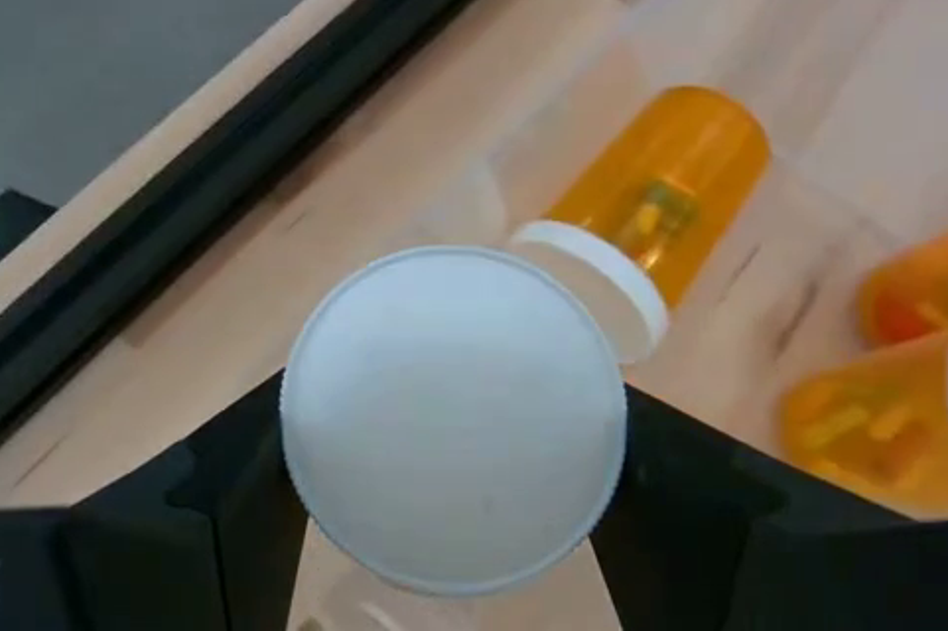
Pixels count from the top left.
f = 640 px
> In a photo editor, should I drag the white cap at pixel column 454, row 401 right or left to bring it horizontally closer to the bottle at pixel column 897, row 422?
Right.
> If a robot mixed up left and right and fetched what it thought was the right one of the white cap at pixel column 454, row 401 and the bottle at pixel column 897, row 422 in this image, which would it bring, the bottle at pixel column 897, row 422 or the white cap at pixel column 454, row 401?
The white cap.
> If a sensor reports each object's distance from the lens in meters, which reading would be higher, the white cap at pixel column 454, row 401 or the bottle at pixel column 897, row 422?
The bottle.
